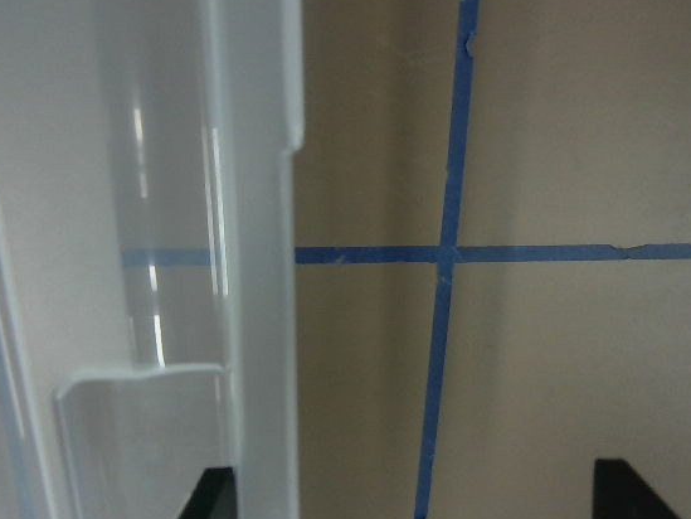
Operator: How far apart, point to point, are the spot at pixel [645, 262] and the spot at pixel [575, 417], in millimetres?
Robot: 114
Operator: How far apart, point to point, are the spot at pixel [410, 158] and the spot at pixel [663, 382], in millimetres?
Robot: 238
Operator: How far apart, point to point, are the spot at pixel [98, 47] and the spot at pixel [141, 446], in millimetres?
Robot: 224
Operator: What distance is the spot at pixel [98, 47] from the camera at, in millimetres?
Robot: 279
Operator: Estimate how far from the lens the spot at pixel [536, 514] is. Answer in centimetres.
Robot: 41.3
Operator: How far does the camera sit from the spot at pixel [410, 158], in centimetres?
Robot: 31.4
